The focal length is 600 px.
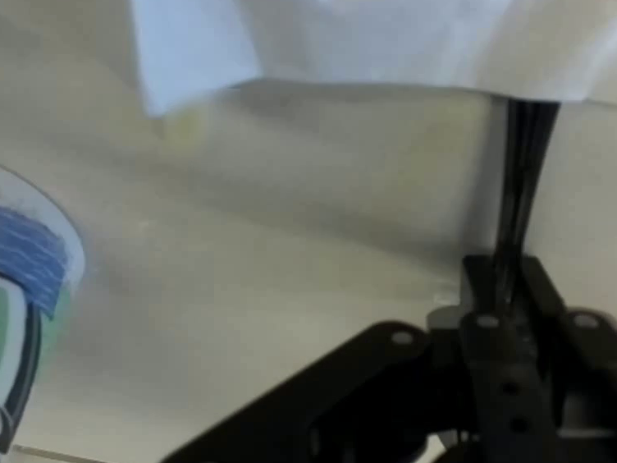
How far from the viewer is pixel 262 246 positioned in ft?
0.567

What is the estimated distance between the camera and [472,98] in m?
0.131

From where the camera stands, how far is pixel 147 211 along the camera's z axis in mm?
170

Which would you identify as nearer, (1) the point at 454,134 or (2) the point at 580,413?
(2) the point at 580,413

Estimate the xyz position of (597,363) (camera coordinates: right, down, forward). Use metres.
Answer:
(0.052, 0.024, 0.102)

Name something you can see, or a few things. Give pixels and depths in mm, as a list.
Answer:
- dark handle [527,158]: 135 mm

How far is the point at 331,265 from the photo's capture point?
0.572 feet

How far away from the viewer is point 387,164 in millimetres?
147

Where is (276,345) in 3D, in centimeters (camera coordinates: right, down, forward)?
(-1.0, 3.8, 20.5)

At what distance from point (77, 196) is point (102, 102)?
3.3 centimetres

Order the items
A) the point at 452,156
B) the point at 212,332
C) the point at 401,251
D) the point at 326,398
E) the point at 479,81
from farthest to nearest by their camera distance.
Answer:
the point at 212,332 → the point at 401,251 → the point at 452,156 → the point at 479,81 → the point at 326,398

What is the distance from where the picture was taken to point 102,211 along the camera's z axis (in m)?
0.172

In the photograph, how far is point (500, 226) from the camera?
0.493ft

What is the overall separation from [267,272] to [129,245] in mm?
40

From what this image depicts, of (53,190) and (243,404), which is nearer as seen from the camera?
(53,190)

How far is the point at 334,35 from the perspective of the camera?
0.115 m

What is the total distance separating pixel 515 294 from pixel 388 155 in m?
0.049

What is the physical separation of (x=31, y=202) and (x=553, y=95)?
0.131 m
